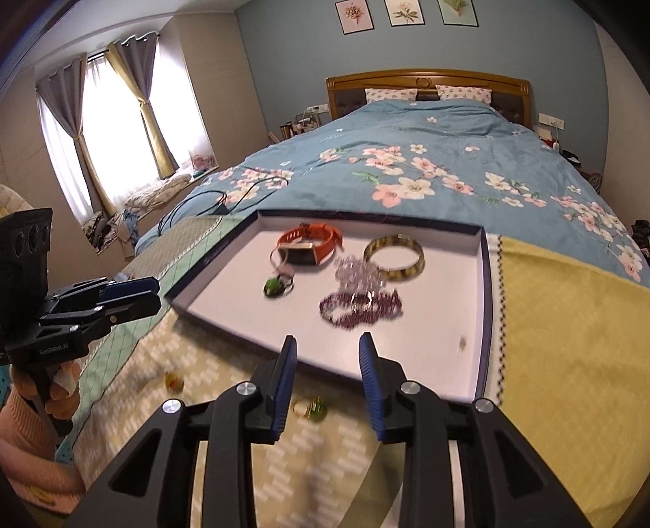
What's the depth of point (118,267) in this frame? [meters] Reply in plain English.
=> I'd estimate 1.532 m.
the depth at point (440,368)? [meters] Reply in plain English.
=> 0.158 m, roughly.
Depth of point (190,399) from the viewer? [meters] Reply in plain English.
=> That's 0.173 m.
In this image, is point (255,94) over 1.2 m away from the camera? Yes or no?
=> Yes.
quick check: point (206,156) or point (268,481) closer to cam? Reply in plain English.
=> The nearer one is point (268,481).
